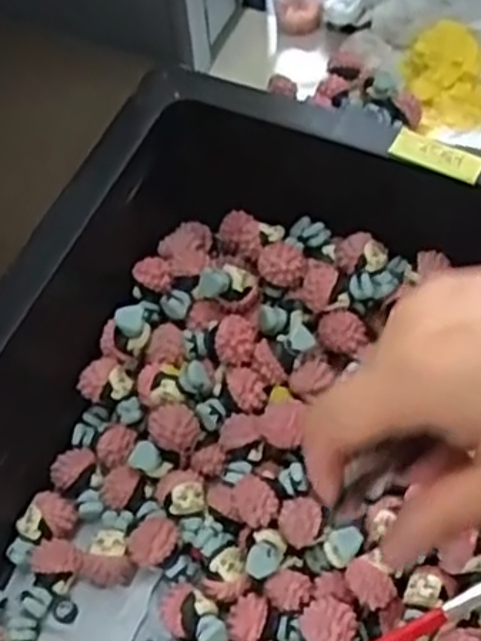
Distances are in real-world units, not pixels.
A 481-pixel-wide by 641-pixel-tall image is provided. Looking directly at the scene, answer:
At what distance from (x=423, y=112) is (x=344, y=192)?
0.14m

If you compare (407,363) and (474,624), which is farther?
(474,624)

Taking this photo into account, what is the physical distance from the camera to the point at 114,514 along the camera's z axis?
346 mm

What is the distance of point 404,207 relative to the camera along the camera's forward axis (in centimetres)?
36.0

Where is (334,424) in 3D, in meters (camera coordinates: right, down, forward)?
(0.026, 0.029, 0.231)

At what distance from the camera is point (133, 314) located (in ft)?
1.15

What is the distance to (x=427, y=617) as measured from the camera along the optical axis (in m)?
0.29

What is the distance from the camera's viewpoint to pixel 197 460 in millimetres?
350

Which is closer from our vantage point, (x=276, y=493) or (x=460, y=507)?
(x=460, y=507)

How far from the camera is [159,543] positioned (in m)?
0.33

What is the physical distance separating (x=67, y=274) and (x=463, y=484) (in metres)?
0.19

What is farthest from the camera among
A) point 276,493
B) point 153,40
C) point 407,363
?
point 153,40

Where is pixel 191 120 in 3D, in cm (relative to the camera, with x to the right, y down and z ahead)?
(-2.1, -8.7, 37.5)

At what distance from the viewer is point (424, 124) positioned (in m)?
0.48

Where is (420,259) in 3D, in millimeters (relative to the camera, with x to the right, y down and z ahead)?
(80, -27, 367)

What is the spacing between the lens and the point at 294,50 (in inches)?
20.92

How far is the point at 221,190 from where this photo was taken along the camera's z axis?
395 mm

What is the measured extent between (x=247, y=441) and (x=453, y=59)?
0.900ft

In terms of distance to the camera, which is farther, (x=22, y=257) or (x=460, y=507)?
(x=22, y=257)

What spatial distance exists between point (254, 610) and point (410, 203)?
0.18 meters

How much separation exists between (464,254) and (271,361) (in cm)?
9.8

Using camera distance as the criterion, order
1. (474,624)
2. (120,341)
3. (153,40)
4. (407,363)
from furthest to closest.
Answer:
(153,40)
(120,341)
(474,624)
(407,363)

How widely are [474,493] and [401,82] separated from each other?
0.34 m
